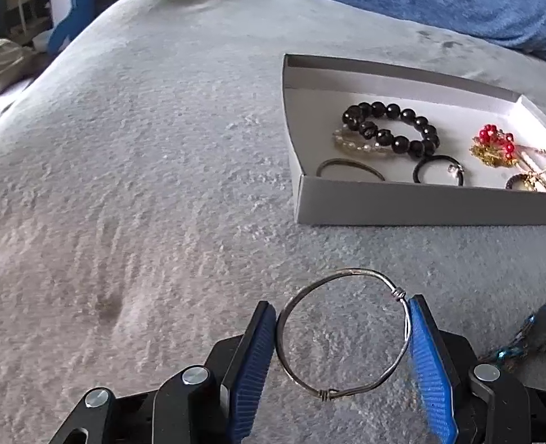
Input: Straight-line distance, the point at column 399, row 409 to the point at column 76, row 143, in millimeters?
Output: around 275 mm
Input: Figure out whether the point at column 500, row 225 or the point at column 219, row 441 is nearer the camera.
Output: the point at column 219, row 441
Input: Give me the range from the camera to the point at column 203, row 435. Use millimeters.
Output: around 65 mm
